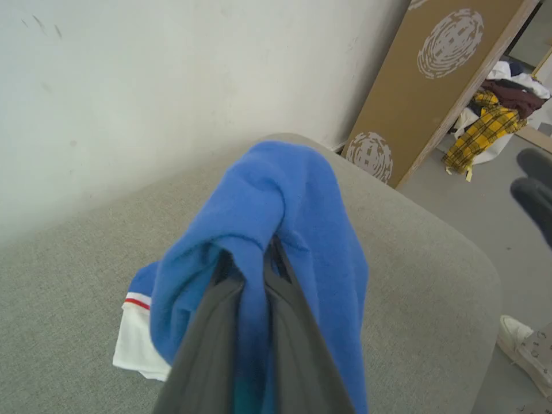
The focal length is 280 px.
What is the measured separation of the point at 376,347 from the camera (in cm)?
32.9

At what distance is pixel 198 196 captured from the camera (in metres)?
0.437

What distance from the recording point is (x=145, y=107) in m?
0.455

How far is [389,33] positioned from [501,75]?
54.2 centimetres

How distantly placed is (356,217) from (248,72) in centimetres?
35.6

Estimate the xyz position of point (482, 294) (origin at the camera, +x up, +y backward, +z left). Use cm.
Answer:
(-13.0, -42.8, -30.5)

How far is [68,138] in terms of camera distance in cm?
39.8

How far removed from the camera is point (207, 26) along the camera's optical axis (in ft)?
1.452

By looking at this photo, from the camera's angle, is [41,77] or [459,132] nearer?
[41,77]

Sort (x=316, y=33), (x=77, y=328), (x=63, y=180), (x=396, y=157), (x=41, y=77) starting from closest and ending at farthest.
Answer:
(x=77, y=328) < (x=41, y=77) < (x=63, y=180) < (x=316, y=33) < (x=396, y=157)

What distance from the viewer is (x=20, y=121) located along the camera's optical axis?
34.1 centimetres

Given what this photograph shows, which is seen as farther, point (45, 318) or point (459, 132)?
point (459, 132)

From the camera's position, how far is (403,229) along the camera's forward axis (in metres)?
0.485

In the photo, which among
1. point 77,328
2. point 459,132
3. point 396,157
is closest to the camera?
point 77,328

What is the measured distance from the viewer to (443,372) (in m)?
0.338

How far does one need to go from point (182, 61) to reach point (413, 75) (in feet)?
2.174

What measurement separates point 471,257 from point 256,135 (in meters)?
0.514

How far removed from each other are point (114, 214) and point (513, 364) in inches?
43.49

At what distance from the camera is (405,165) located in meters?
0.970

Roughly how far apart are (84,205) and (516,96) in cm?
140.6

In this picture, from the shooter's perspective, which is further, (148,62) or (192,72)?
(192,72)

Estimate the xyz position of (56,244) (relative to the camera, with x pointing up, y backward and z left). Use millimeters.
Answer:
(-46, -334, 269)

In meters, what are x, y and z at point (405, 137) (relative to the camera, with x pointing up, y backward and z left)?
(0.222, -0.923, -0.412)
